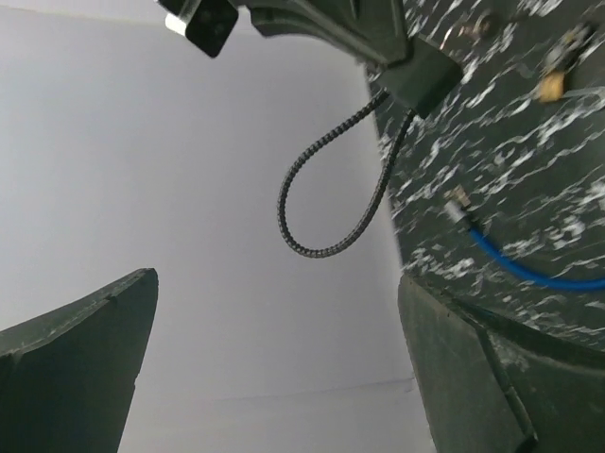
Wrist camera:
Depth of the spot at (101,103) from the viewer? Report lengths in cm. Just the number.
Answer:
78.1
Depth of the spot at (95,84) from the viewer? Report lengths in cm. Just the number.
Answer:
78.8
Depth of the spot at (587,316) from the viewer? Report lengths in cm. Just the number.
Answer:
49.7
